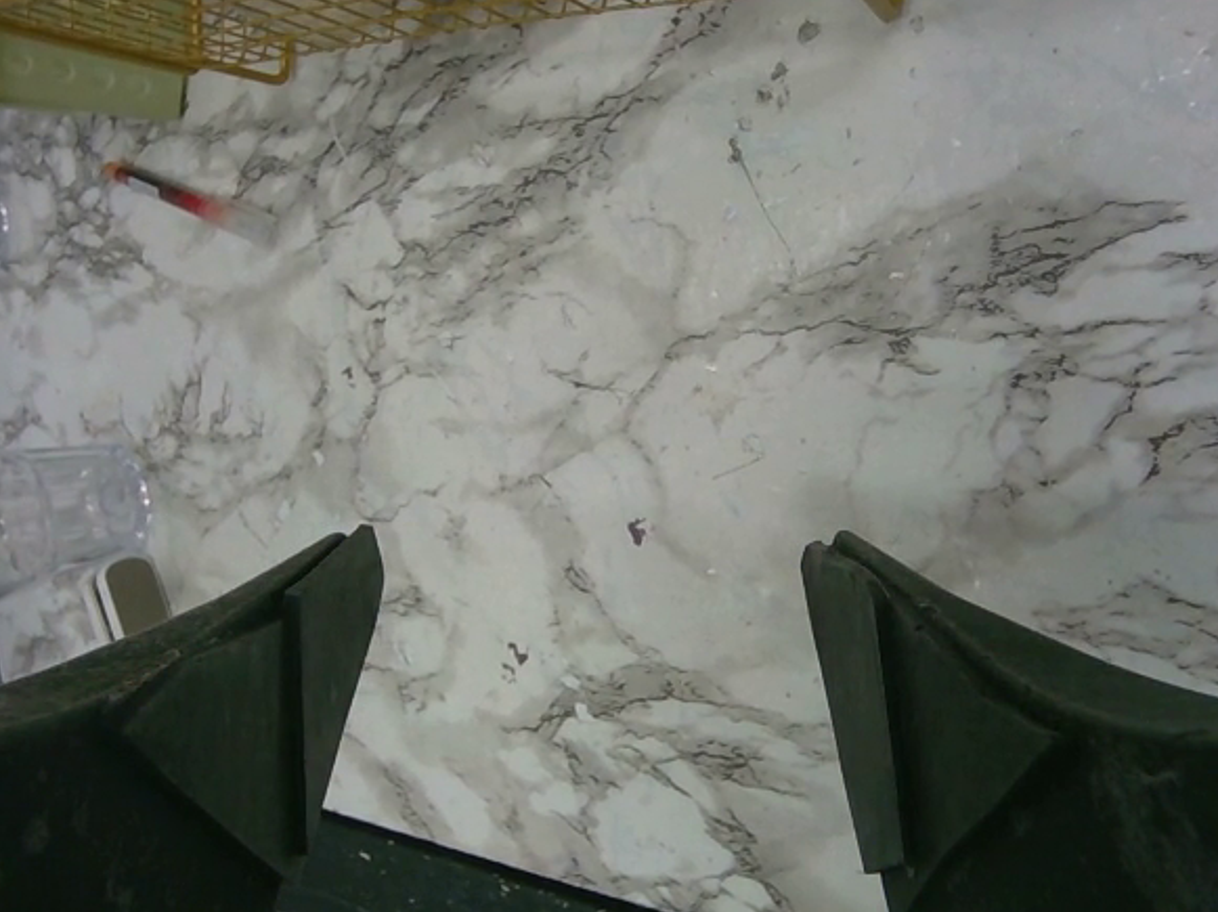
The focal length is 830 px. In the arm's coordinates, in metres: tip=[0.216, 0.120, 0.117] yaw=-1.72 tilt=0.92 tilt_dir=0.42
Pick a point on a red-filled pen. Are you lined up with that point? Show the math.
Red-filled pen: pixel (231, 216)
Going straight down, the gripper lands at: (823, 470)
Offset right in the image ≈ -0.285 m
Offset up in the image ≈ 0.096 m
Image right, in the arm's axes = (cos(yaw), sin(yaw)) = (cos(-1.72), sin(-1.72)) = (-0.149, -0.989)
Image up, in the arm's axes = (-sin(yaw), cos(yaw)) = (0.989, -0.149)
Move = offset right × image right + offset up × image up = -0.285 × (-0.149, -0.989) + 0.096 × (0.989, -0.149) = (0.137, 0.268) m
Goal = tip + move = (0.216, 0.120) + (0.137, 0.268) = (0.353, 0.388) m
Distance to move = √(0.137² + 0.268²) = 0.301 m
Lined up (within 0.02 m)? 0.301 ≥ 0.02, so no
